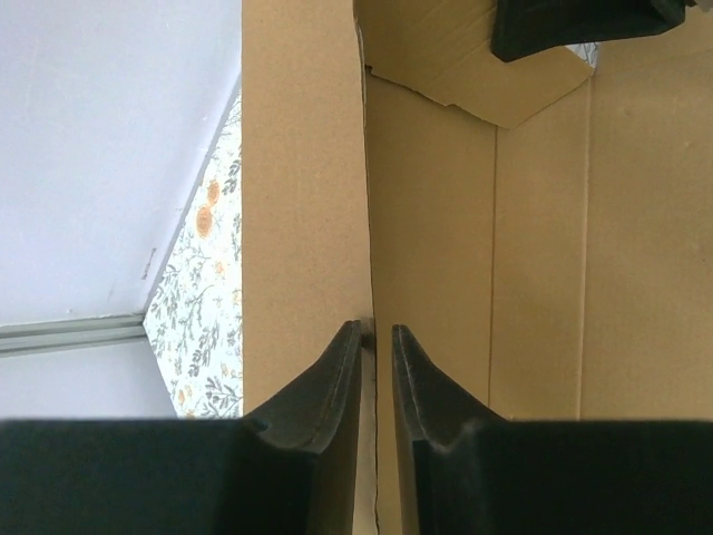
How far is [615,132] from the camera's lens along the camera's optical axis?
24.4 centimetres

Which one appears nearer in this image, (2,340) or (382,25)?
(382,25)

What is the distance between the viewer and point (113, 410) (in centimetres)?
66.2

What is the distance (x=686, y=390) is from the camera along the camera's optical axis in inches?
8.72

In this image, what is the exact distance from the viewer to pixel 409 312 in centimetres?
24.5

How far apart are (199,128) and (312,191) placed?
0.47 meters

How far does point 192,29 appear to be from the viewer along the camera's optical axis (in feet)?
1.63

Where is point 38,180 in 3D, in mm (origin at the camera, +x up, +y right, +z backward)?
(93, -339, -531)

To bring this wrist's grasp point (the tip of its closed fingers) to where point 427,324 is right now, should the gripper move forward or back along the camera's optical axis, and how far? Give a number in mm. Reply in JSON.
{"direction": "forward", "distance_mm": 105}

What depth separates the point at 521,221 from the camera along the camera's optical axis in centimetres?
28.3

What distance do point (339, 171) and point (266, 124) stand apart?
0.131 feet

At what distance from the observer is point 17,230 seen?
561 millimetres

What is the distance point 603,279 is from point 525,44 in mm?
129

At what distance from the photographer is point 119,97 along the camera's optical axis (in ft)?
1.67

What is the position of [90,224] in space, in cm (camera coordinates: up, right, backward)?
(5.2, -32.3, -60.3)

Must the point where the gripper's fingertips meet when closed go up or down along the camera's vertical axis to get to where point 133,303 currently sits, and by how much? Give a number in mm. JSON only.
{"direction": "down", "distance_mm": 35}

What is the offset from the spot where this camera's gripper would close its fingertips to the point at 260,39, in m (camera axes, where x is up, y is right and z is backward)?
(0.107, -0.044, -0.035)

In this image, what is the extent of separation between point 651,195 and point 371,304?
17.0 cm

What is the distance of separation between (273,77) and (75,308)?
2.101 feet

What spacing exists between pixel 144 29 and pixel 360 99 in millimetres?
414

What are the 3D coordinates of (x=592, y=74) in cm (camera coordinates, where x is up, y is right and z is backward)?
(10.4, 12.7, -25.0)

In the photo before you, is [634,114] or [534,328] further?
[534,328]

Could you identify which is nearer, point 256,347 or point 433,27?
point 256,347

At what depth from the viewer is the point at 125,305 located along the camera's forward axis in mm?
738

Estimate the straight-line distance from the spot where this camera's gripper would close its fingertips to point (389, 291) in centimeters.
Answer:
8.6

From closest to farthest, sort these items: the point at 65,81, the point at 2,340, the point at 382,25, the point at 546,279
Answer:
the point at 382,25
the point at 546,279
the point at 65,81
the point at 2,340

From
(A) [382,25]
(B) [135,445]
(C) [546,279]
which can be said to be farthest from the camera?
(C) [546,279]
